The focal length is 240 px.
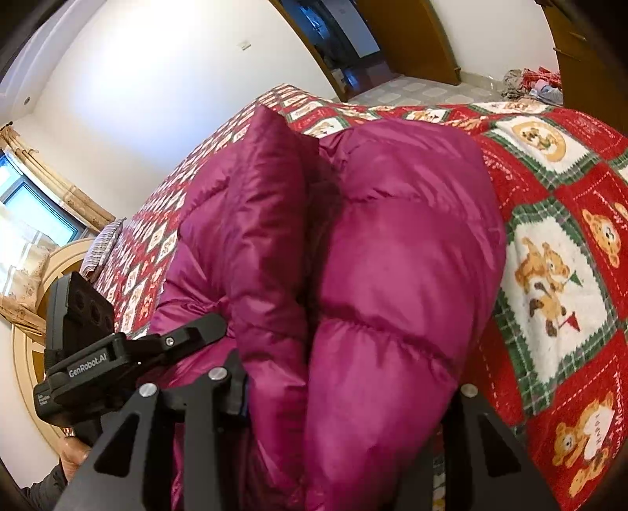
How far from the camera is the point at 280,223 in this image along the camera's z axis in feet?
0.315

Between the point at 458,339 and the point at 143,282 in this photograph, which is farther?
the point at 143,282

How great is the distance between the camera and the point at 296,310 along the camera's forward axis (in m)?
0.093

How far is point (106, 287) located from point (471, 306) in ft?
3.818

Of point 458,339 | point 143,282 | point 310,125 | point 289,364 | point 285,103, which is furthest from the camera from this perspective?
point 285,103

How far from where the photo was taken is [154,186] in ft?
6.651

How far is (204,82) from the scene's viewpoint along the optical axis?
1513 mm

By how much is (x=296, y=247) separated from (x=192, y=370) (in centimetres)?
8.1

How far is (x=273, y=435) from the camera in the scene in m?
0.072

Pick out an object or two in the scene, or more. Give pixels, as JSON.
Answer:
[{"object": "jacket", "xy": [392, 236]}, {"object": "round headboard", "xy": [21, 353]}, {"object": "bedspread", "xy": [549, 255]}]

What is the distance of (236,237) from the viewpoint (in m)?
0.093

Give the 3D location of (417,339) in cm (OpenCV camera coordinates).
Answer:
(3.3, 2.1, 6.5)

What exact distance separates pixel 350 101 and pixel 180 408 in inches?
103.49

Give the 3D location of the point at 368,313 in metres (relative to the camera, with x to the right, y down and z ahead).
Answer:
(0.020, 0.014, 0.075)

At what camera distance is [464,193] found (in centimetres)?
8.0

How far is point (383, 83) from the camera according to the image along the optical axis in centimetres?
190.9

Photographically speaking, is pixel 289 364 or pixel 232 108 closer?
pixel 289 364

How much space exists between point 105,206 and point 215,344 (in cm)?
261.9
